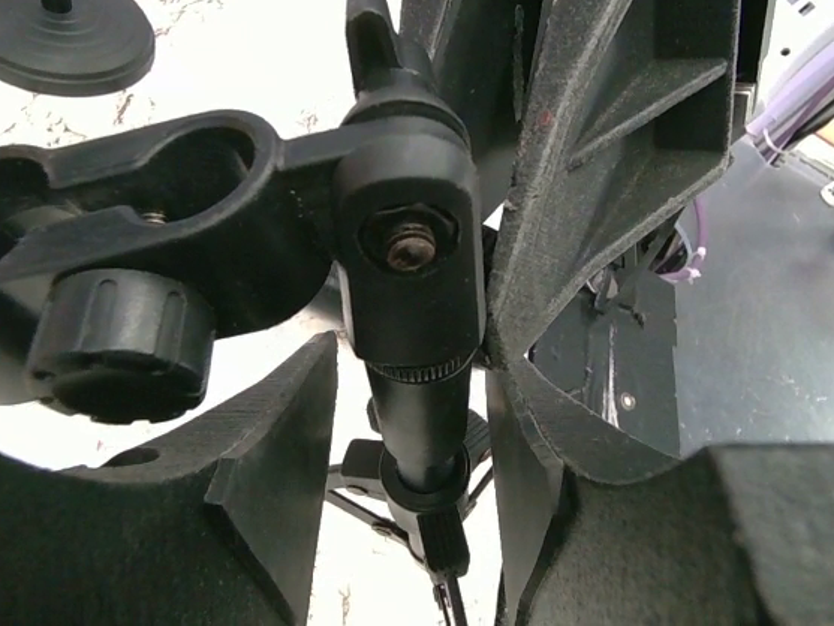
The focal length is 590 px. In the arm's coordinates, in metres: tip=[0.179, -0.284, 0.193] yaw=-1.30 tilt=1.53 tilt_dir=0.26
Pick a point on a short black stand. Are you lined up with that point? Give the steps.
Short black stand: at (48, 27)
Where the gripper would land if lowered straight down: (411, 348)
Error right in the image ≈ -0.192 m
Error up in the image ≈ 0.262 m
Image right, in the arm's axes = (cos(yaw), sin(yaw)) = (cos(-1.30), sin(-1.30)) = (0.267, -0.964)
Image up, in the arm's axes = (-sin(yaw), cos(yaw)) = (0.964, 0.267)
Move = error right × image right + error up × image up = -0.192 × (0.267, -0.964) + 0.262 × (0.964, 0.267) = (0.201, 0.255) m
New position = tip + move = (0.179, -0.284) + (0.201, 0.255) = (0.380, -0.029) m
Distance to move = √(0.201² + 0.255²) = 0.325 m
Lined up (within 0.02 m)? 0.325 ≥ 0.02, so no
